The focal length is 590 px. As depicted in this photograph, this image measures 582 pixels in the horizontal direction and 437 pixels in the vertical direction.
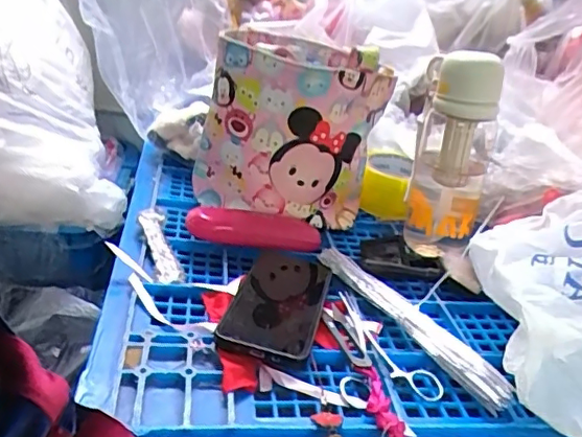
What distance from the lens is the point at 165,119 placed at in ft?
2.507

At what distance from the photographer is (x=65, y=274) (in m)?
0.964

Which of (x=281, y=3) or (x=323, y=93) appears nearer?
(x=323, y=93)

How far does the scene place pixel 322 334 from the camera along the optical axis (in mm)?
522

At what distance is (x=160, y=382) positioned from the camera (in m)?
0.442

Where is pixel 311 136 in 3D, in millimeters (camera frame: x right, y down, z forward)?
(22, -88, 626)

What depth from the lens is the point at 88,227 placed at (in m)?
0.937

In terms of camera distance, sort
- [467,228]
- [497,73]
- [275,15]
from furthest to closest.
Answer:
[275,15] > [467,228] > [497,73]

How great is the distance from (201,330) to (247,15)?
56.1cm

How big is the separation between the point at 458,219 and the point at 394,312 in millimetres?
217

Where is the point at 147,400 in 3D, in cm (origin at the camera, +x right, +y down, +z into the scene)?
(-10.4, 13.3, 42.6)

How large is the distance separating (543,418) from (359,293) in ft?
0.648

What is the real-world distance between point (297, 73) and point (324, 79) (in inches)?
1.20

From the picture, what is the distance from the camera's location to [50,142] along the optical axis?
2.806ft

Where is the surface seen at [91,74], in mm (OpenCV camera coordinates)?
(-354, -255, 1038)

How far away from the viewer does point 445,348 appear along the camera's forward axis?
0.498 metres

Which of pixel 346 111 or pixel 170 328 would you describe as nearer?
pixel 170 328

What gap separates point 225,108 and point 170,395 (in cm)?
31.9

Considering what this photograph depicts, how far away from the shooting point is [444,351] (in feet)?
1.635

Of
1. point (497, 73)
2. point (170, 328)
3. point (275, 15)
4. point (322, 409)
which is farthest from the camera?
point (275, 15)

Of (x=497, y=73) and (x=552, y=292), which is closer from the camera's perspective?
(x=552, y=292)

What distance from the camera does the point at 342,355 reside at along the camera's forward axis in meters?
0.491

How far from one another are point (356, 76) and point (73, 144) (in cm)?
49.9
